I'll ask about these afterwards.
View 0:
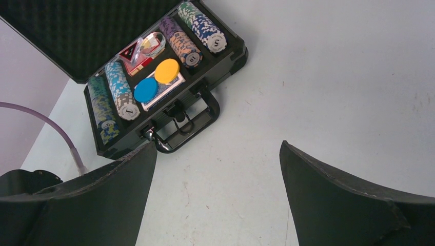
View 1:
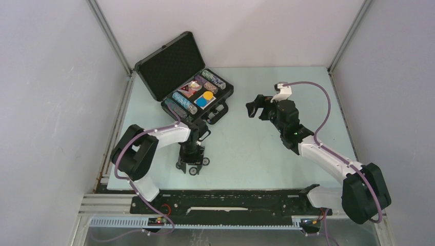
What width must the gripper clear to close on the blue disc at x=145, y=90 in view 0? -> roughly 51 mm
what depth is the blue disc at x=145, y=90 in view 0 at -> roughly 403 mm
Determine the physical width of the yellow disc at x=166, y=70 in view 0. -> roughly 50 mm
